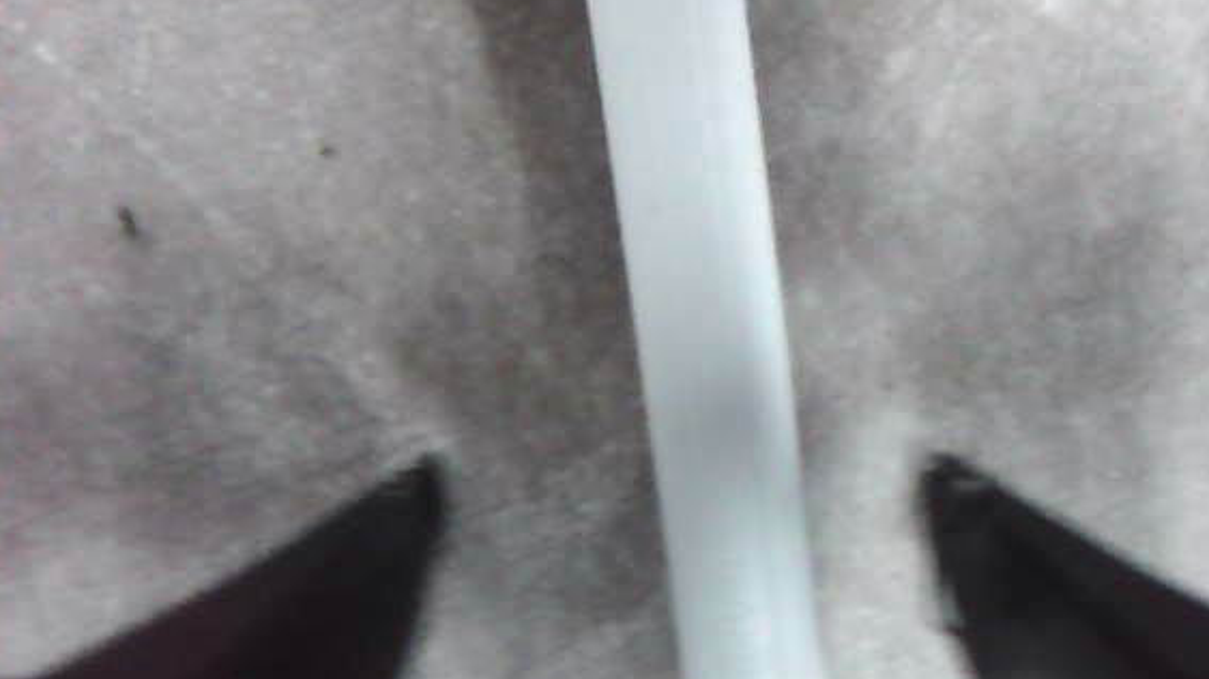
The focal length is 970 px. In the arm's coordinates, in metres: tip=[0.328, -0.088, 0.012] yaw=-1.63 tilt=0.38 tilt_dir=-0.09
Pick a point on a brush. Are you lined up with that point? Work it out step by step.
Brush: pixel (701, 336)
Where the gripper would land: (683, 491)
Error right in the image: about 0.002 m
Error up in the image: about 0.021 m
Image right, in the arm's axes = (cos(yaw), sin(yaw)) = (cos(-1.63), sin(-1.63)) = (-0.059, -0.998)
Image up, in the arm's axes = (-sin(yaw), cos(yaw)) = (0.998, -0.059)
Move = error right * image right + error up * image up = 0.002 * (-0.059, -0.998) + 0.021 * (0.998, -0.059) = (0.021, -0.003) m
Goal = tip + move = (0.328, -0.088) + (0.021, -0.003) = (0.349, -0.091) m
Distance to move = sqrt(0.021^2 + (-0.003)^2) = 0.021 m
Lined up (within 0.02 m)? 0.021 >= 0.02, so no
